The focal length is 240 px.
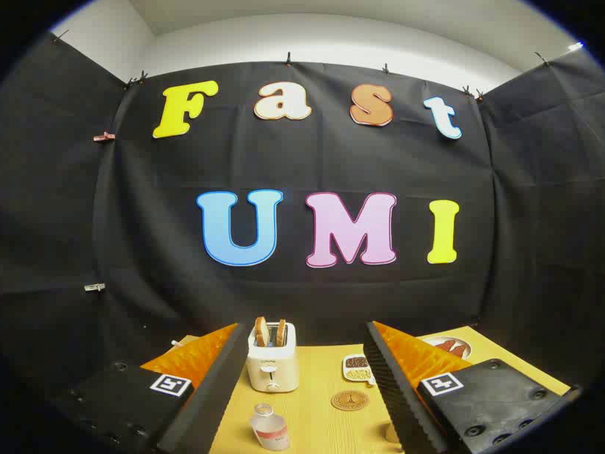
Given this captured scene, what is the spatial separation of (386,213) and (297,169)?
1.236 ft

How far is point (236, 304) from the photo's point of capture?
0.802m

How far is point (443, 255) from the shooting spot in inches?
34.70

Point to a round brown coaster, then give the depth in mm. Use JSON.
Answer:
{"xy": [349, 400], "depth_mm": 419}

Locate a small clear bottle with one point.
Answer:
(270, 427)

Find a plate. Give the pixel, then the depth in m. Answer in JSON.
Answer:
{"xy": [458, 343], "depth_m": 0.597}

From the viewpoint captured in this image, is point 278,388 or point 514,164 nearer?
point 278,388

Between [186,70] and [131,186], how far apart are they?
67.5 centimetres

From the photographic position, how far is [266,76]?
2.799 ft

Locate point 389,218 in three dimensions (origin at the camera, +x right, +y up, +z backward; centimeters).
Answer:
(32.2, 3.5, -86.2)

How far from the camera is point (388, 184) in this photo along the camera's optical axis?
87.1 cm

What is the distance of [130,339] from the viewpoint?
740 mm

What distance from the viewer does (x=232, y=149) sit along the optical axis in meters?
0.824

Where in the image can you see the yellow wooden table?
(320, 439)

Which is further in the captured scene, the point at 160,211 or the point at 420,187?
the point at 420,187

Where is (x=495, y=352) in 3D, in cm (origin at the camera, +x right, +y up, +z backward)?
(62.3, -47.3, -49.1)

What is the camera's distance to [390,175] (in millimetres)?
874

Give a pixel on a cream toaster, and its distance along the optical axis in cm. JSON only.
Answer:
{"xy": [272, 365], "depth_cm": 45.0}

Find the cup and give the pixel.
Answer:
(392, 433)

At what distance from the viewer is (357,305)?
838 millimetres

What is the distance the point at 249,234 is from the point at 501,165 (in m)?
1.234

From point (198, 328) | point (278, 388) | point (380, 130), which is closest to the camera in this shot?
point (278, 388)

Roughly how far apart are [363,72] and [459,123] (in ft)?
1.843
